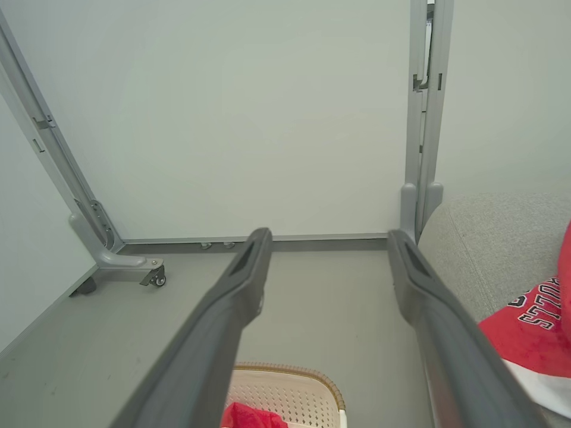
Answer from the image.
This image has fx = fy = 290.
Seen from the camera, of the point at (x=68, y=244) and the point at (x=504, y=23) the further one is the point at (x=68, y=244).
Seen from the camera, of the point at (x=365, y=365) and the point at (x=16, y=221) the further one is the point at (x=16, y=221).
Seen from the camera, of the point at (x=369, y=37) and the point at (x=132, y=185) the further one is the point at (x=132, y=185).
Looking through the camera, the point at (x=124, y=315) is about 86.2cm away.
The point at (x=132, y=185) lies at a distance from the point at (x=124, y=315) of about 38.0cm.
The straight-line distance between the point at (x=504, y=23) and the point at (x=68, y=244) is 119.4cm.
